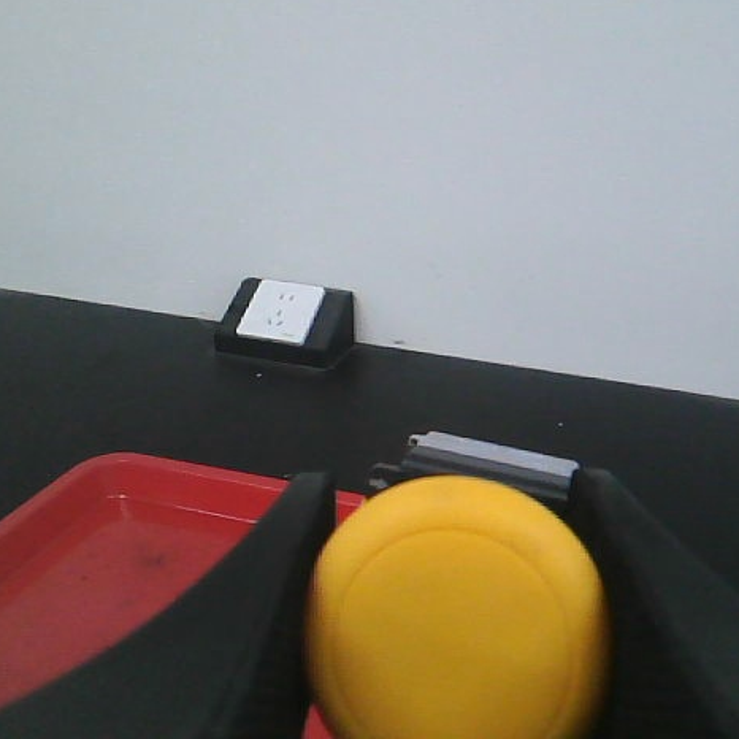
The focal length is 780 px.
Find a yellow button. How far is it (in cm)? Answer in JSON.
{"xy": [457, 611], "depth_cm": 9.4}
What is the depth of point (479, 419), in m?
0.818
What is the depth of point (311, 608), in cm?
10.0
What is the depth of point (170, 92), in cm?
93.8
